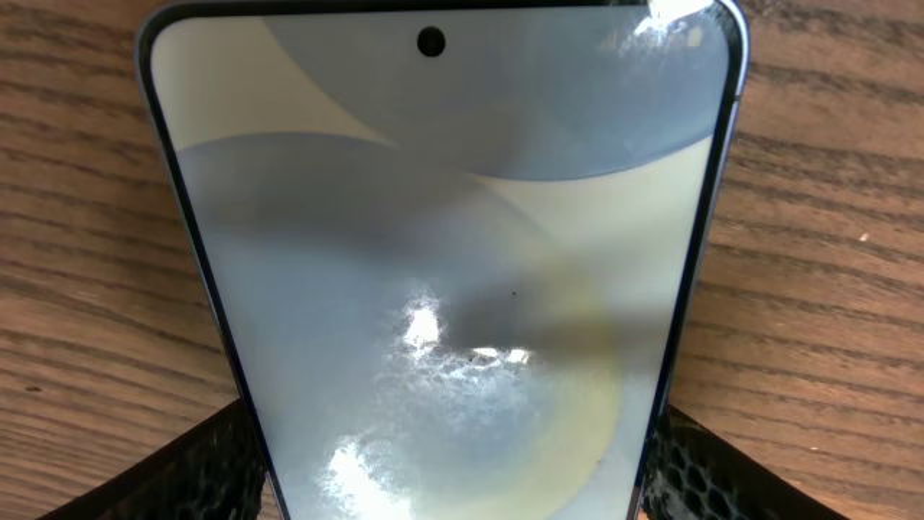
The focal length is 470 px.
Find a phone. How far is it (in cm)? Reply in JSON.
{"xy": [448, 158], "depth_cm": 6.4}
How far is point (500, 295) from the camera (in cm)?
7.3
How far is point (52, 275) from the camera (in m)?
0.08
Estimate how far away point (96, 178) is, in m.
0.07
